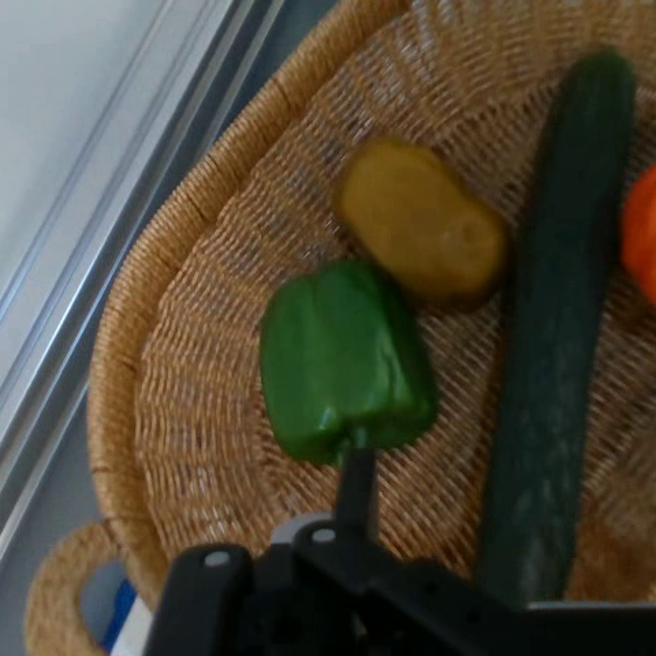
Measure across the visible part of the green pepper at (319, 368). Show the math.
Actual size ≈ 7.4 cm
Opposite edges: (262, 388), (419, 336)
Size in pixels = √((419 − 262)² + (388 − 336)²) = 165 px
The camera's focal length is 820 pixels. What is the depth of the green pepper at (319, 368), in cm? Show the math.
Distance from the camera = focal length × actual size / size in pixels = 820 × 7.4 / 165 = 36.8 cm
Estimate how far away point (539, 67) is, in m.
0.42
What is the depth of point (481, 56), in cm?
42.6
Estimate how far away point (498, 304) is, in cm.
39.3
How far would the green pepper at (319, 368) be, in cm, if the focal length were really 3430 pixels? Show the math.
Distance from the camera = focal length × actual size / size in pixels = 3430 × 7.4 / 165 = 153.8 cm
